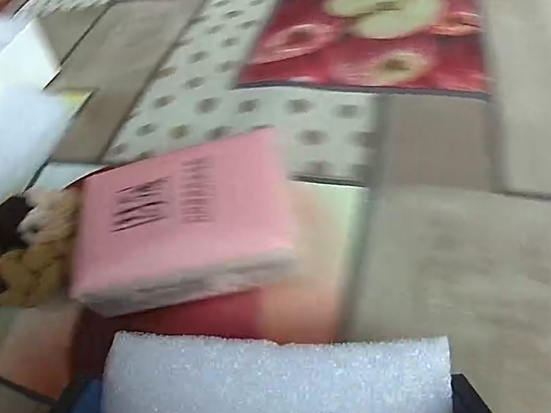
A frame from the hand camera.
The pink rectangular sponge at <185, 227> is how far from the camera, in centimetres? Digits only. 13.4
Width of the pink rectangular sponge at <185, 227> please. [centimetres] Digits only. 5.1
